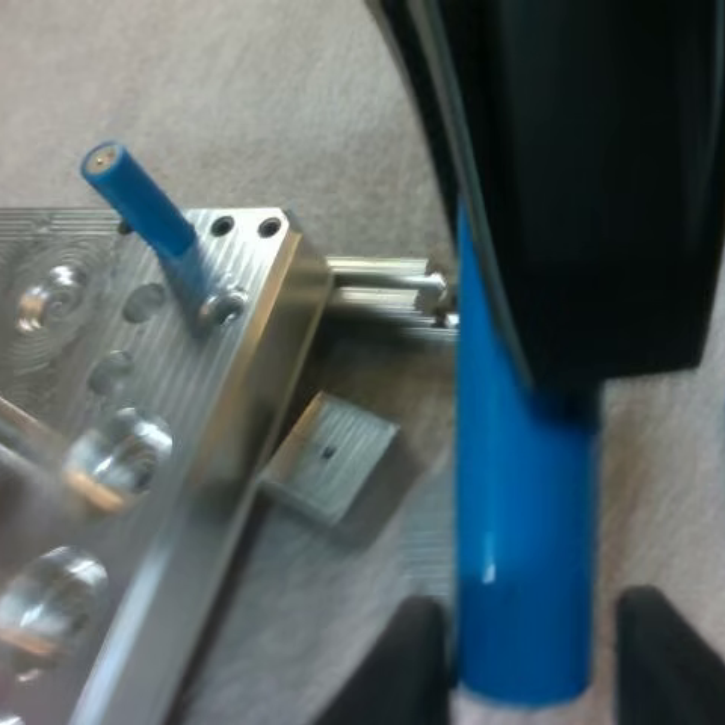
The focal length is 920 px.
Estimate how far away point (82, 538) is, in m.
0.307
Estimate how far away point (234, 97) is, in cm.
49.9
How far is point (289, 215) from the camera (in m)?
0.361
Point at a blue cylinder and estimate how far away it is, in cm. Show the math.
Location: (527, 449)
Endpoints: (458, 458), (597, 460)
Size in the image = √((597 - 458)² + (460 - 458)²) = 139 px
Physical size ≈ 1.8 cm
Depth = focal length · physical size / size in the image = 920 · 1.8 / 139 = 11.9 cm
